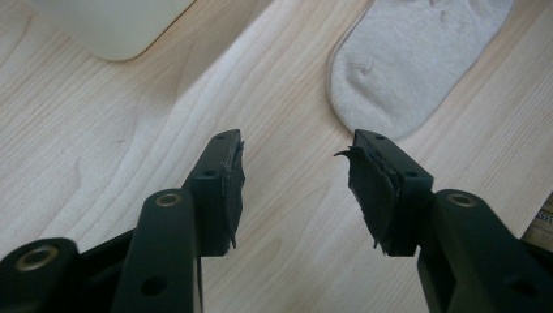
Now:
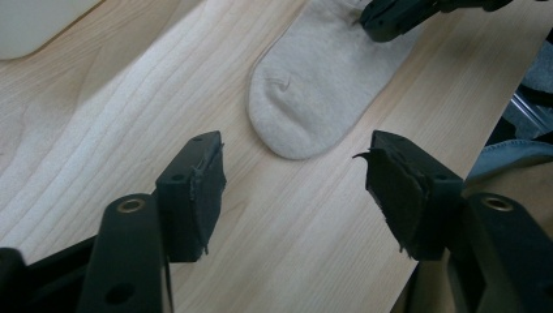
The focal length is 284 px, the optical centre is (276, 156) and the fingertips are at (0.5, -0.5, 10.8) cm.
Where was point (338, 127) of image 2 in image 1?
[421, 109]
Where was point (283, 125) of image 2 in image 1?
[365, 110]
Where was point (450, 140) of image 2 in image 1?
[550, 120]
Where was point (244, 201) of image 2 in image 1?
[327, 183]
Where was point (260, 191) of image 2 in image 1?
[342, 173]
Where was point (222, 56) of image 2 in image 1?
[302, 44]
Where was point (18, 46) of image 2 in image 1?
[130, 48]
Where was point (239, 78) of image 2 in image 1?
[319, 65]
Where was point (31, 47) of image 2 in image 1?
[140, 48]
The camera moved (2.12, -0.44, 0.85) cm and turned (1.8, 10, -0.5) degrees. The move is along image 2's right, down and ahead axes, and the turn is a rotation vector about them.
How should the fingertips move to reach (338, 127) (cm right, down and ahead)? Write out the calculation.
Match in image 1: (421, 109)
Lens distortion: small
With the camera's turn undone = (421, 109) rotated by (-1.8, -10, 0.5) degrees = (363, 122)
Shift in x = 363 - 338 = 25 px
Pixels from centre = 363 - 276 = 87 px
Depth = (focal length * move right - pixels from centre * move ahead) / shift = (284 * 2.12 - 87 * 0.85) / 25 = (602.08 - 73.95) / 25 = 528.13 / 25 = 21.1 cm
Right of the camera = (x - centre x) * depth / focal length = (338 - 276) * 21.1 / 284 = 4.6 cm
Down from the camera = (y - centre y) * depth / focal length = (127 - 156) * 21.1 / 284 = -2.2 cm
From the fingertips = (right, down, depth) - fingertips = (4.6, -2.2, 21.1) - (0.5, -0.5, 10.8) = (4.1, -1.7, 10.3) cm
Between the fingers? no
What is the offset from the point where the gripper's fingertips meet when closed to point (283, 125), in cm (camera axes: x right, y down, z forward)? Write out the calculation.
Match in image 1: (365, 110)
Lens distortion: small
With the camera's turn undone = (365, 110) rotated by (-1.8, -10, 0.5) degrees = (313, 121)
Shift in x = 313 - 283 = 30 px
Pixels from centre = 313 - 276 = 37 px
Depth = (focal length * move right - pixels from centre * move ahead) / shift = (284 * 2.12 - 37 * 0.85) / 30 = (602.08 - 31.45) / 30 = 570.63 / 30 = 19.0 cm
Right of the camera = (x - centre x) * depth / focal length = (283 - 276) * 19.0 / 284 = 0.5 cm
Down from the camera = (y - centre y) * depth / focal length = (125 - 156) * 19.0 / 284 = -2.1 cm
From the fingertips = (right, down, depth) - fingertips = (0.5, -2.1, 19.0) - (0.5, -0.5, 10.8) = (0.0, -1.6, 8.2) cm
Between the fingers? no
